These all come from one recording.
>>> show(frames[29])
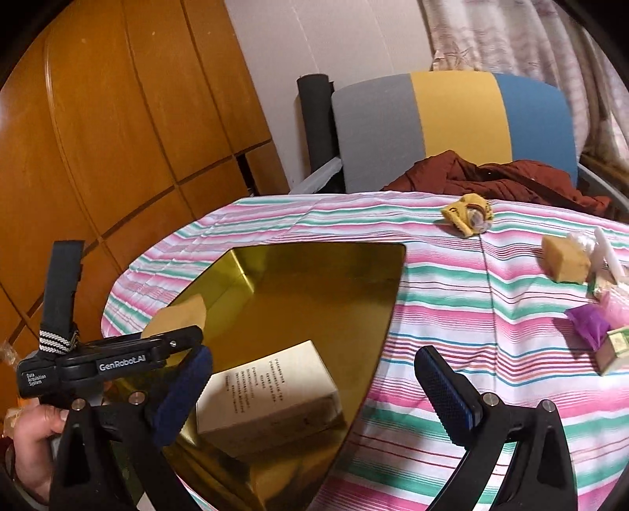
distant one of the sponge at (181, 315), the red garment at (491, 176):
The red garment
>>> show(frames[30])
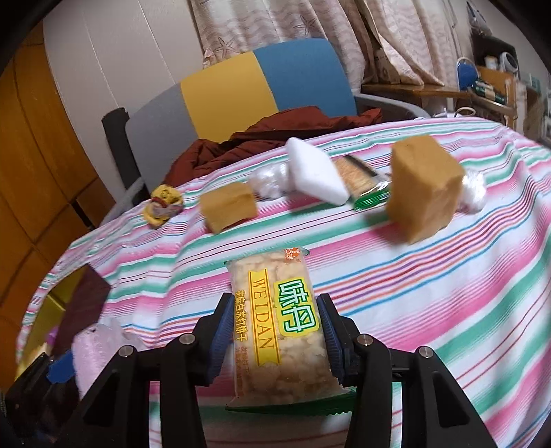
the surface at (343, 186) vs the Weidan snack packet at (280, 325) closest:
The Weidan snack packet at (280, 325)
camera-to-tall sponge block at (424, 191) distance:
5 inches
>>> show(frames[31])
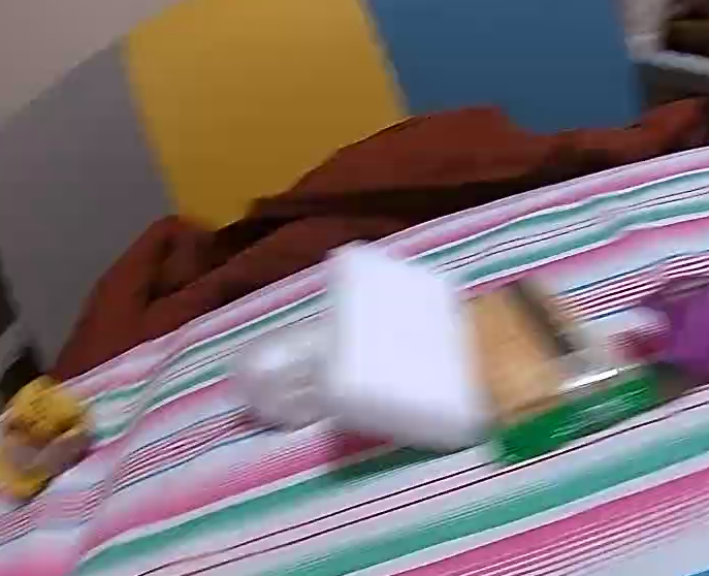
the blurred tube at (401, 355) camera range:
9 inches
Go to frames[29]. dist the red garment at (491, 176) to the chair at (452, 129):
16 inches
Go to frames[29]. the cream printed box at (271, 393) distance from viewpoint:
5 inches
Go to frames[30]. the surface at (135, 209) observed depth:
19 inches
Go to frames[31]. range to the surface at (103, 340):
24 inches
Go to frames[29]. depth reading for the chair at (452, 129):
27 inches
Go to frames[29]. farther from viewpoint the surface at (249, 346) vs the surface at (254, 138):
The surface at (254, 138)
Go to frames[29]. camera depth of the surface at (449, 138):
28 inches
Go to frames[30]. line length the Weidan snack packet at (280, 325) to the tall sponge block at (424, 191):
5 inches
